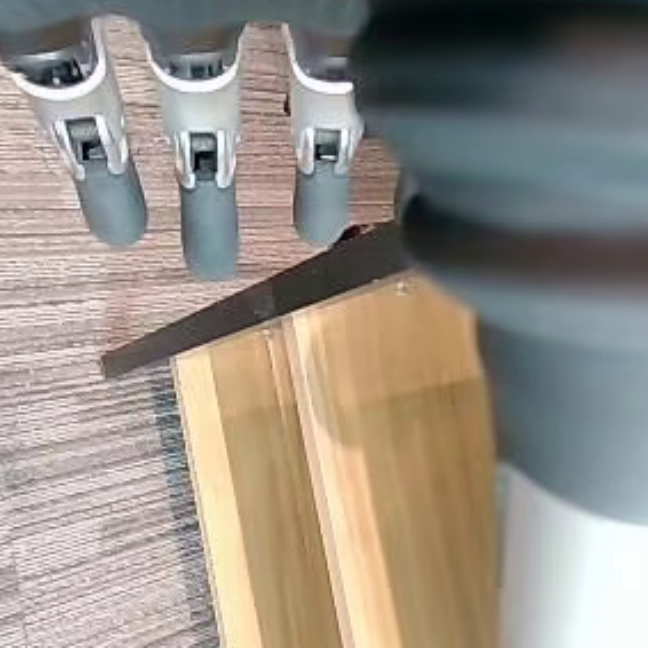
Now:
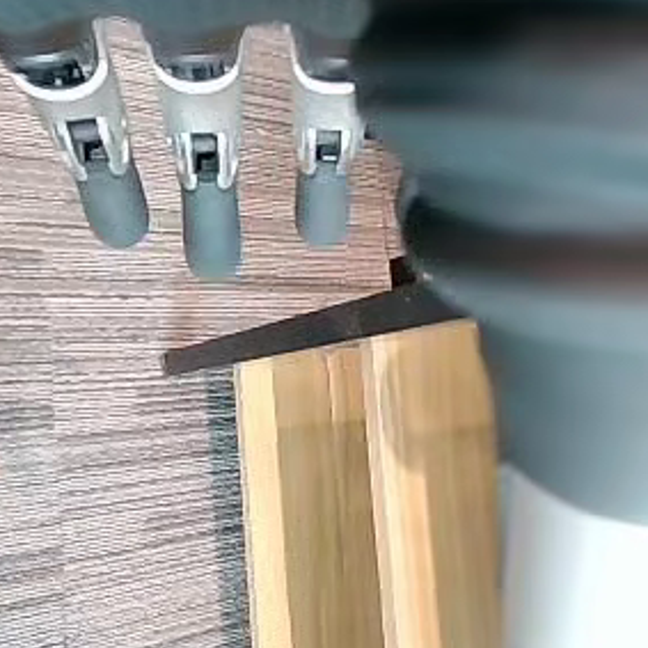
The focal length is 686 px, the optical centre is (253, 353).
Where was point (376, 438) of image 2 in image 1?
[308, 416]
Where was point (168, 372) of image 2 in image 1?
[107, 374]
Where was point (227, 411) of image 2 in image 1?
[174, 407]
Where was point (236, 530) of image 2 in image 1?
[196, 527]
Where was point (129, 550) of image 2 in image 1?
[87, 561]
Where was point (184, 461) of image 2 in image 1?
[135, 464]
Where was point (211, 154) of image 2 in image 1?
on the gripper
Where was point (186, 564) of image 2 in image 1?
[149, 568]
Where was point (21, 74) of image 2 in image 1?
on the gripper
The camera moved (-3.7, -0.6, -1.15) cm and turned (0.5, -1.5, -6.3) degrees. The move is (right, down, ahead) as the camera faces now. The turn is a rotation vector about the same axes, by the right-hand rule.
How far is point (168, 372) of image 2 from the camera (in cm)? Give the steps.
Same point in image 1: (107, 374)
Lens distortion: small
Without the rotation = (107, 374) rotated by (-0.5, 1.5, 6.3) degrees = (124, 365)
Parallax in x = 124 - 168 = -44 px
Pixels from centre = 124 - 253 = -129 px
Depth = (focal length · move right - pixels from centre · move ahead) / parallax = (686 · (-3.7) - (-129) · (-1.15)) / (-44) = (-2538.2 - 148.35) / (-44) = -2686.55 / (-44) = 61.1 cm
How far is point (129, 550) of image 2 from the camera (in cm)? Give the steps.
Same point in image 1: (87, 561)
Lens distortion: small
Without the rotation = (87, 561) rotated by (-0.5, 1.5, 6.3) degrees = (83, 548)
Parallax in x = 83 - 129 = -46 px
Pixels from centre = 83 - 253 = -170 px
Depth = (focal length · move right - pixels from centre · move ahead) / parallax = (686 · (-3.7) - (-170) · (-1.15)) / (-46) = (-2538.2 - 195.5) / (-46) = -2733.7 / (-46) = 59.4 cm
